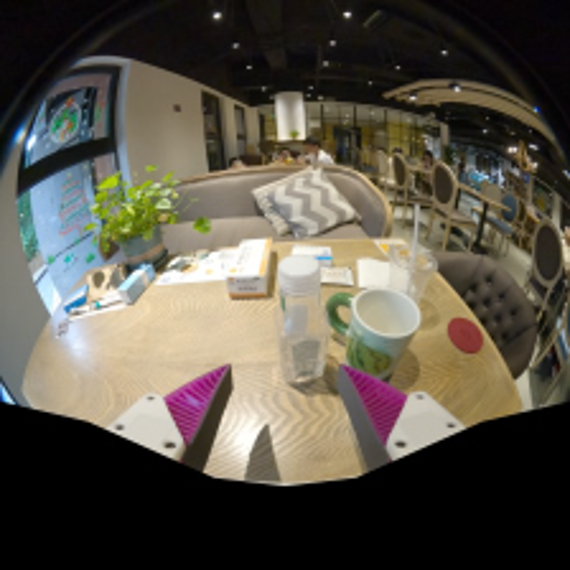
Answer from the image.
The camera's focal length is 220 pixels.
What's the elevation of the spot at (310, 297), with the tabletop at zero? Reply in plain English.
Its height is 137mm.
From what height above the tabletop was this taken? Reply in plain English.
The camera is at 266mm.
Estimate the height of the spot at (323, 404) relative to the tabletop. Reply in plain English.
It's 0mm up.
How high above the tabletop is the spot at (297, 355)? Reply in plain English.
It's 66mm up.
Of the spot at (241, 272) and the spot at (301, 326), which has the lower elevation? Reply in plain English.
The spot at (241, 272) is lower.
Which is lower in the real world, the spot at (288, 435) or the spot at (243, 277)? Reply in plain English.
The spot at (288, 435) is lower.
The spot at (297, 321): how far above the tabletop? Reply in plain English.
It's 111mm up.
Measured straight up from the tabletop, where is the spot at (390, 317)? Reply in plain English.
It's 62mm up.
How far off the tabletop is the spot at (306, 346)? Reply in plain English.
It's 79mm up.
